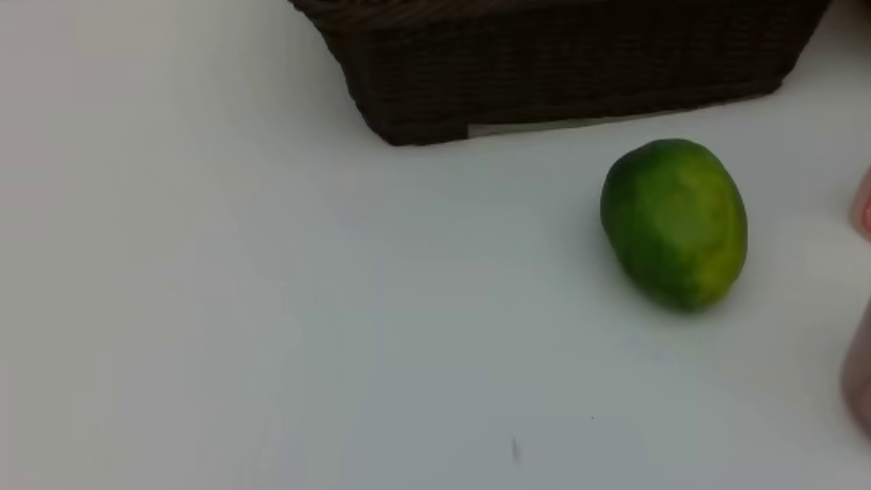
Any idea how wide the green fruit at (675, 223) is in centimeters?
6.2 cm.
